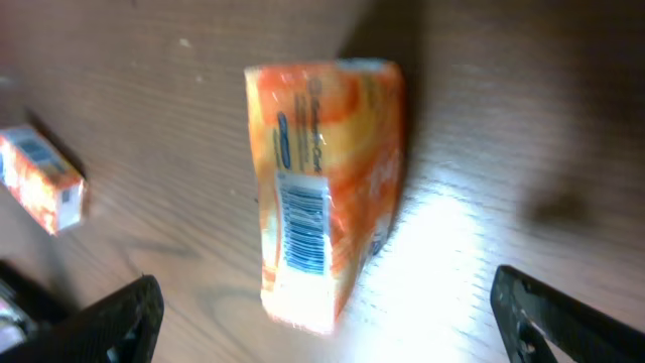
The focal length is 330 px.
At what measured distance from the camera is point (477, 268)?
0.119 meters

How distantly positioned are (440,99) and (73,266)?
1.292 ft

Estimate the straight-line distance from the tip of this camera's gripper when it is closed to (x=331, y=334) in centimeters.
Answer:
9.1

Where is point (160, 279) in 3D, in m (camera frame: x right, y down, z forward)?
(-0.121, 0.076, 0.248)

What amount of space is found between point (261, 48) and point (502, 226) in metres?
0.112

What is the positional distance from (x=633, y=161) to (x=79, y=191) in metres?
0.316

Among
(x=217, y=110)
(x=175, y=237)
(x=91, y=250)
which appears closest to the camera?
(x=217, y=110)

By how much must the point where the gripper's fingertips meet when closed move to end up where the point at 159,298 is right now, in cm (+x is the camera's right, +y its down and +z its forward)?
(-4.7, 0.0, 0.1)

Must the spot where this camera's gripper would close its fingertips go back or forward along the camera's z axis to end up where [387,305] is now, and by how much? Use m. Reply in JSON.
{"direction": "forward", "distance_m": 0.051}

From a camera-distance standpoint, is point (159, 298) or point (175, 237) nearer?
point (159, 298)

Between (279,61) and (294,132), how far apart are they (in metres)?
0.065

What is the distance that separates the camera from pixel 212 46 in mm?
145

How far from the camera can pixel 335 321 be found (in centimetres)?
9.7

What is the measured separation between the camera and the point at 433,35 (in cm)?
10.0

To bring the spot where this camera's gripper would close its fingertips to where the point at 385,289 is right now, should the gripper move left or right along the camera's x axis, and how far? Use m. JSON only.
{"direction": "right", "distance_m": 0.029}

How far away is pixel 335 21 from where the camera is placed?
114 millimetres

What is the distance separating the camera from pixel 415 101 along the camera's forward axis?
0.359 feet

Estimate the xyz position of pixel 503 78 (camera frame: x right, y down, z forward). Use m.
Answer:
(0.054, -0.030, 0.095)

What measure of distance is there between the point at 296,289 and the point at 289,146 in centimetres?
4.3

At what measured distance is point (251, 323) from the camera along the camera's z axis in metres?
0.206

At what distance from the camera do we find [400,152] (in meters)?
0.116

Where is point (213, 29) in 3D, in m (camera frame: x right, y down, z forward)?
(-0.046, -0.065, 0.141)

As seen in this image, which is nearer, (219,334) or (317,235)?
(317,235)

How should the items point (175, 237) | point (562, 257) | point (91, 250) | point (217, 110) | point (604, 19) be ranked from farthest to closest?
point (91, 250) > point (175, 237) > point (217, 110) > point (562, 257) > point (604, 19)

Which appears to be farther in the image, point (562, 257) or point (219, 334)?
point (219, 334)

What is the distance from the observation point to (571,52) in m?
0.086

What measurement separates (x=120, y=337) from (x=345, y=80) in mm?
81
